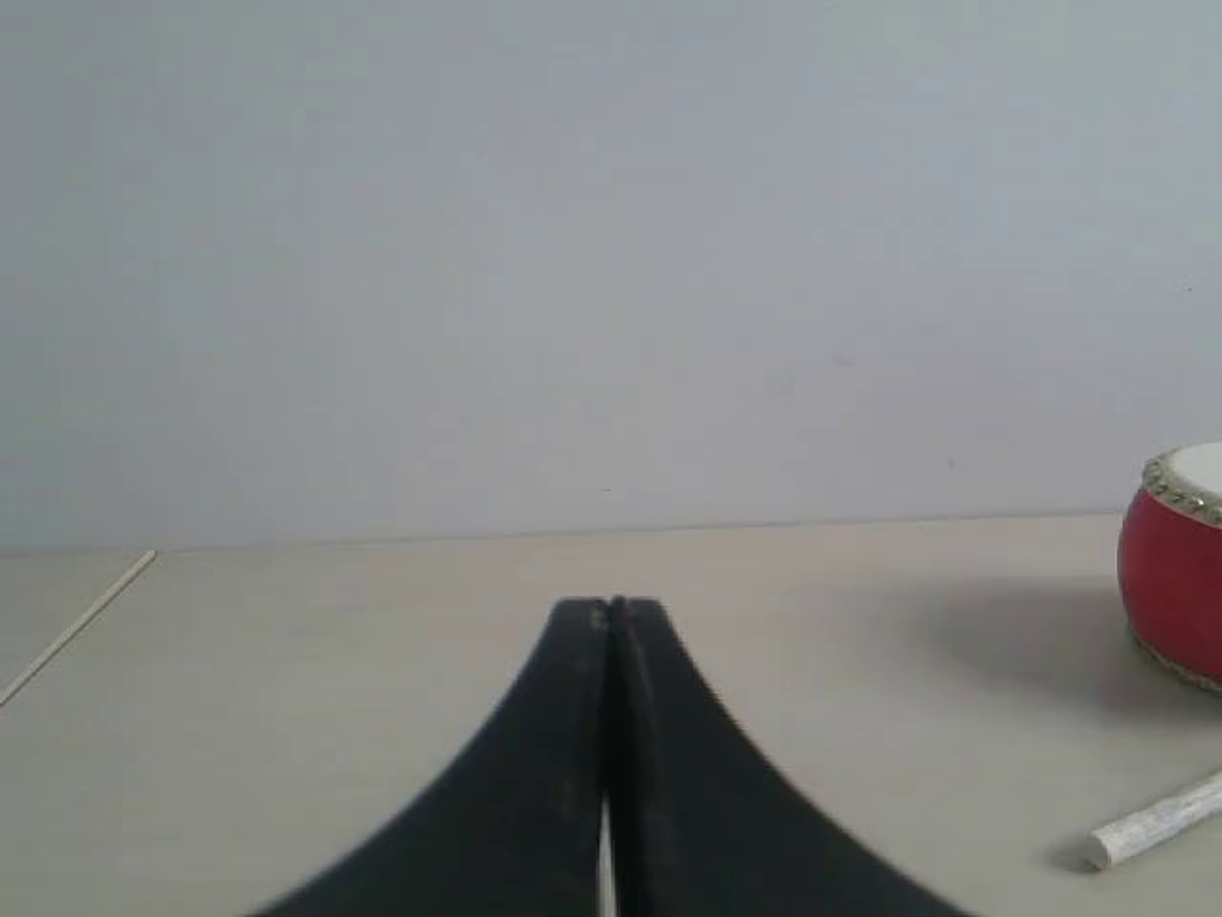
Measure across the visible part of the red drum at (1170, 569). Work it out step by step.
Real size ≈ 11.2 cm
Edges: (1170, 453), (1170, 667)
Size in the image = 667 - 453 = 214 px
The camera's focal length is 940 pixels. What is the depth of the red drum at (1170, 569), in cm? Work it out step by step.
Depth = focal length × real size / size in the image = 940 × 11.2 / 214 = 49.2 cm
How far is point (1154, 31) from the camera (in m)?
0.57
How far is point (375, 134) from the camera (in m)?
0.60
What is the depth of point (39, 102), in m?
0.60
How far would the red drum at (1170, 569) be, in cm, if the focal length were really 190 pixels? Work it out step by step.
Depth = focal length × real size / size in the image = 190 × 11.2 / 214 = 9.9 cm
